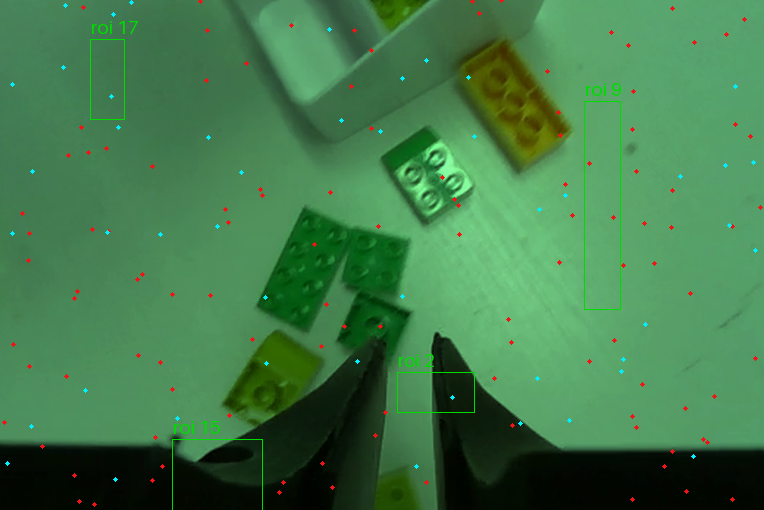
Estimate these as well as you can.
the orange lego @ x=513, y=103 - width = 36 mm
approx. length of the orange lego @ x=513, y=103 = 67 mm
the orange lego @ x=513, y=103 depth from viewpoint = 319 mm
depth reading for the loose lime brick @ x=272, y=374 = 310 mm
